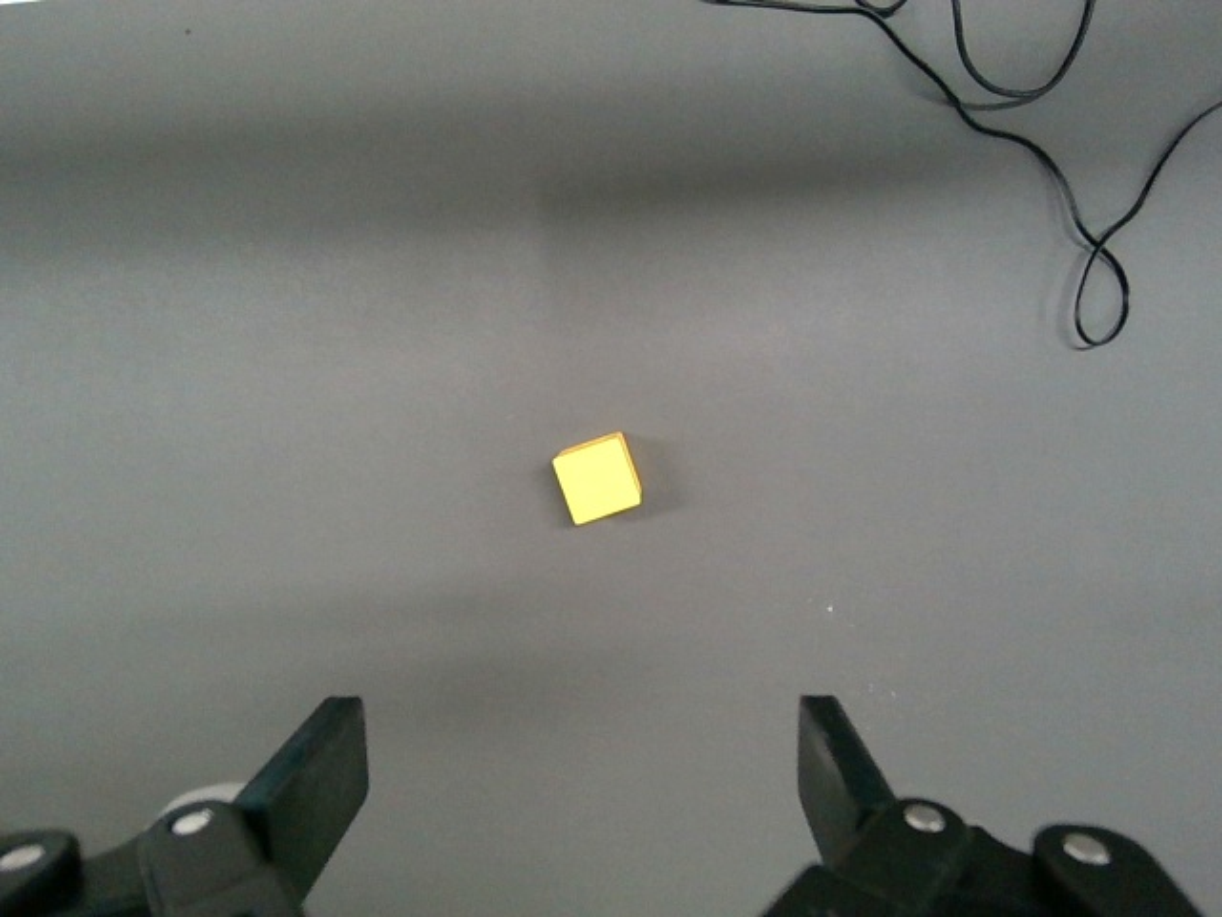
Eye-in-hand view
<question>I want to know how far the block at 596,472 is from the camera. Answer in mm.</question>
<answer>518</answer>
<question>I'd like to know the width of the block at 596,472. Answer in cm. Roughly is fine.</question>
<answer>5</answer>
